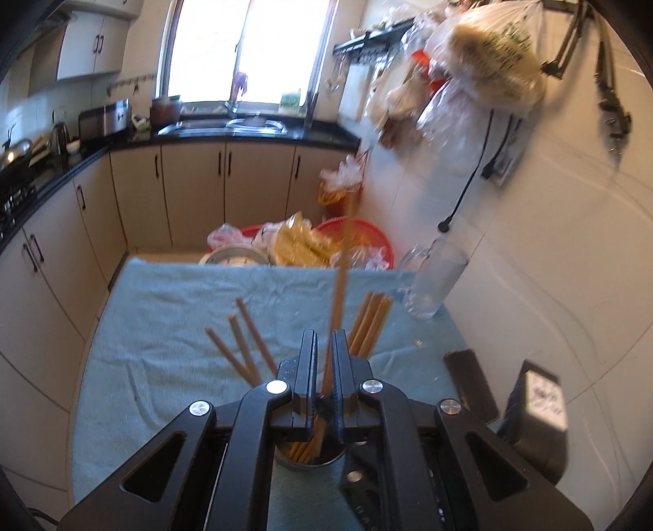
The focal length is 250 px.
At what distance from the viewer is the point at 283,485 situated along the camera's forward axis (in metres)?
0.220

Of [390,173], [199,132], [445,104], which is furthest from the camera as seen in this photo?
[199,132]

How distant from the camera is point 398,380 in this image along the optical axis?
36.9 cm

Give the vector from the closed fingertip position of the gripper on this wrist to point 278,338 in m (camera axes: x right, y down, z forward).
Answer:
(-0.073, 0.070, 0.256)

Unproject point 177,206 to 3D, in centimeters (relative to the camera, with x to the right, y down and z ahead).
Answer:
(-84.9, -38.0, 123.7)

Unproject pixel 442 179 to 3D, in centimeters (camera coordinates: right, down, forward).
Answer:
(35.6, -28.2, 66.7)

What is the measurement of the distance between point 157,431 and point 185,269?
312 millimetres

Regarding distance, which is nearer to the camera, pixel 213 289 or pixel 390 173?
pixel 213 289

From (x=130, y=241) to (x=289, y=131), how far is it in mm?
1236

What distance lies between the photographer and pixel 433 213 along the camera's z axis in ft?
2.355

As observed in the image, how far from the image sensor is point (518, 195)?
1.374 ft

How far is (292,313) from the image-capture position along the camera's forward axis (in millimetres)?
431

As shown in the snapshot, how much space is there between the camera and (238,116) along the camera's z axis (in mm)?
1334

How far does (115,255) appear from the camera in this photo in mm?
1142

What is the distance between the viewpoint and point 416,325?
0.469m

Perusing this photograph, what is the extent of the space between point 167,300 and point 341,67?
1.653 m

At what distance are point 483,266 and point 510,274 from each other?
0.089 meters

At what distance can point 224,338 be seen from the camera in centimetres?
36.1

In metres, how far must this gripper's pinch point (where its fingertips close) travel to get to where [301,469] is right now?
0.239

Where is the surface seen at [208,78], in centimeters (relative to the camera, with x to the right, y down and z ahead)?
(-82.0, -137.2, 123.5)

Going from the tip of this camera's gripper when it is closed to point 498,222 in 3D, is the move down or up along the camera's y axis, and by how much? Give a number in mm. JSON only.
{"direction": "up", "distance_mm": 152}

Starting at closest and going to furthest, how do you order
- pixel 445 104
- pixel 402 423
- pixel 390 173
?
pixel 402 423 < pixel 445 104 < pixel 390 173

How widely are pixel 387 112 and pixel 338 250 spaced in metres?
0.555

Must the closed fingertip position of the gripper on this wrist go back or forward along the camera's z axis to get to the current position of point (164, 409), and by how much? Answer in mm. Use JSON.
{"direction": "forward", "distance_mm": 118}

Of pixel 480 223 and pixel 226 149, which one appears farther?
pixel 226 149

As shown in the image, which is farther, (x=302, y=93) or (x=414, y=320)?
(x=302, y=93)

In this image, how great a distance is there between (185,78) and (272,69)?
0.635 meters
